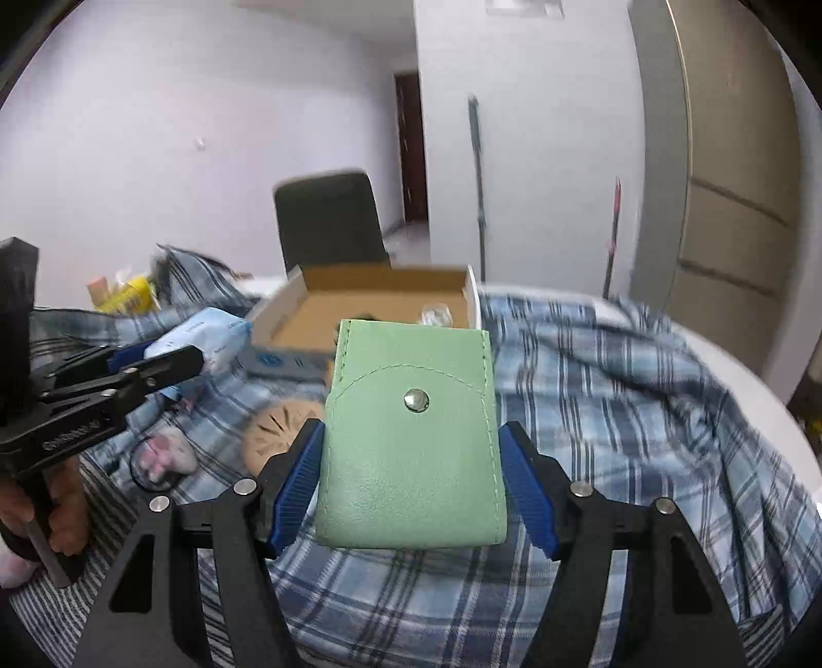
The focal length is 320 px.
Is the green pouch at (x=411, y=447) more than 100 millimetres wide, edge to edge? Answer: Nope
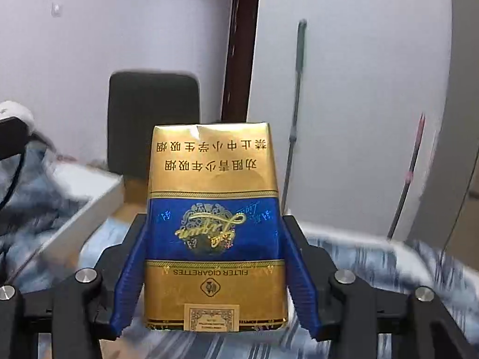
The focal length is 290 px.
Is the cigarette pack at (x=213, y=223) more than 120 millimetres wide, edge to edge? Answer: Nope
